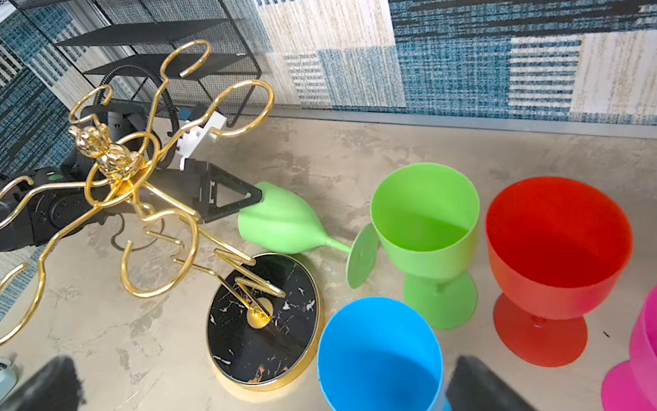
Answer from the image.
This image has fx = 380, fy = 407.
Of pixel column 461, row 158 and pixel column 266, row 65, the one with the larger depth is pixel column 266, row 65.
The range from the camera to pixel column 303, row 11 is 56.5 cm.
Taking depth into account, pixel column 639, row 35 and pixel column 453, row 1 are 18.8 cm apart.
